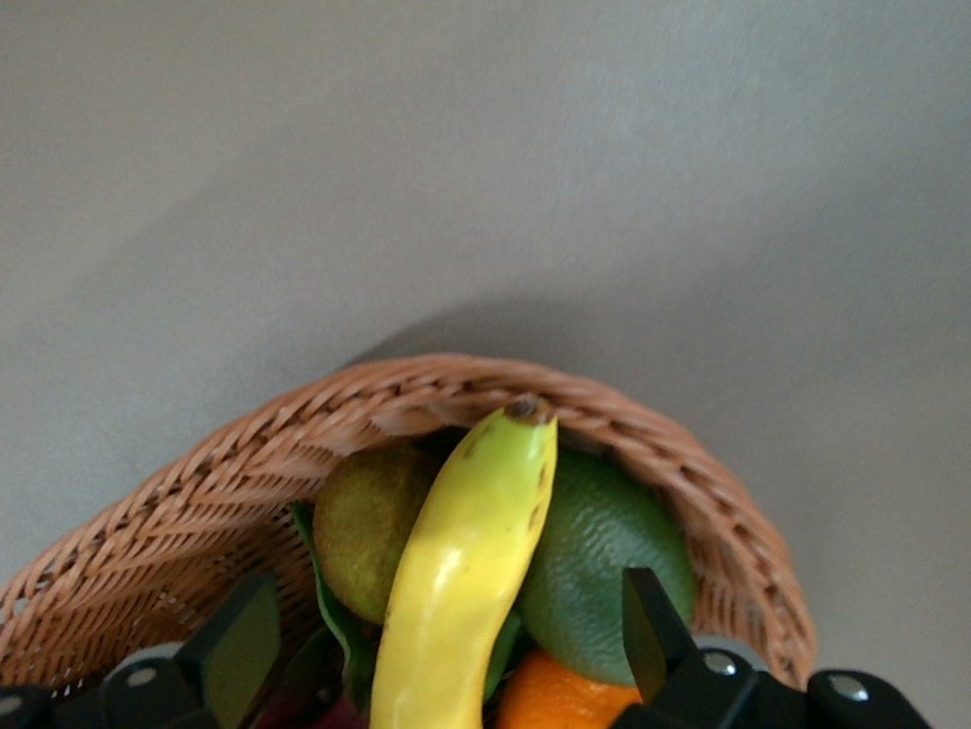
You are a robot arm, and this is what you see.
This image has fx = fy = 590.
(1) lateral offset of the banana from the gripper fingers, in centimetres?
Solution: 0.3 to the right
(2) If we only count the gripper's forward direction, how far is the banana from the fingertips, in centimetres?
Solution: 0.9
